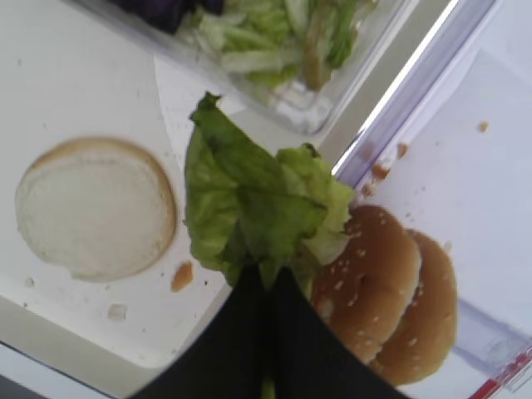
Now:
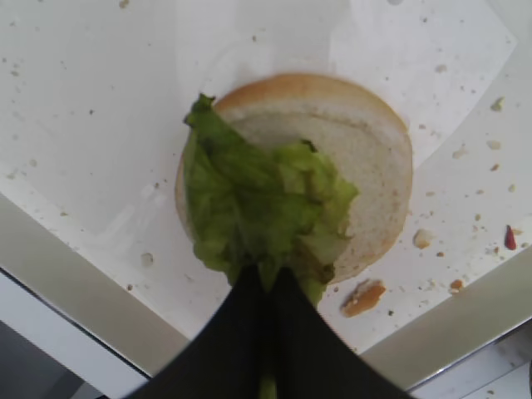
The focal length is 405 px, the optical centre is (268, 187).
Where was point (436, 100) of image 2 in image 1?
[164, 133]
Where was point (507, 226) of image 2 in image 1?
hidden
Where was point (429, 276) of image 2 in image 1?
hidden
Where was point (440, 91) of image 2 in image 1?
[164, 128]
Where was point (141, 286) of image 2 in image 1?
[34, 304]
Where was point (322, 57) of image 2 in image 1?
[85, 125]
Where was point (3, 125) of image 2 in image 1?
out of view
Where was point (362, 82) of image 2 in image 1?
[116, 134]
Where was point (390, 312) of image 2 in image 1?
[205, 283]
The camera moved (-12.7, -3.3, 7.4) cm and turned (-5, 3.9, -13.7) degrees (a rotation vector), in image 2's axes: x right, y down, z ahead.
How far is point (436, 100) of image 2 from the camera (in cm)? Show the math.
Same point in image 1: (164, 133)
Lens distortion: small
With the camera's turn undone = (164, 133) rotated by (5, -3.9, 13.7) degrees = (153, 68)
Parallax in x = 153 - 436 = -283 px
Pixels from centre = 153 - 268 = -115 px
Depth = (focal length * move right - pixels from centre * move ahead) / parallax = (405 * (-12.7) - (-115) * 7.4) / (-283) = (-5143.5 - (-851)) / (-283) = -4292.5 / (-283) = 15.2 cm
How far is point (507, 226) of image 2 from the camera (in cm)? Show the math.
Same point in image 1: hidden, so can't triangulate
Depth: about 17.1 cm
